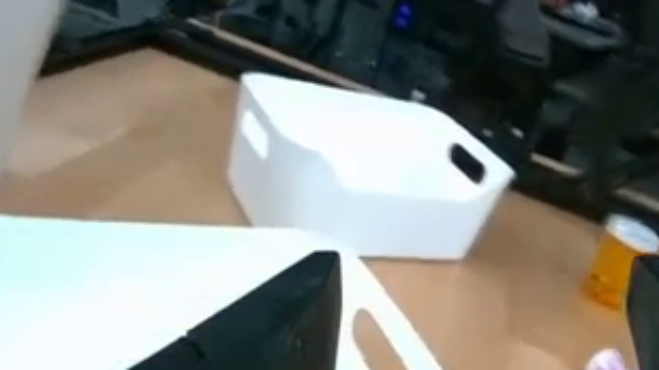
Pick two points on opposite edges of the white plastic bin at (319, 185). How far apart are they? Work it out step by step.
Physical size ~ 20.2 cm
Opposite edges: (232, 150), (497, 199)
Size in the image = sqrt((497 - 232)**2 + (199 - 150)**2) = 269 px
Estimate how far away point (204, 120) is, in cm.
63.8
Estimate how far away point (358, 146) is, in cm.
61.2
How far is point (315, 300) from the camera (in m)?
0.089
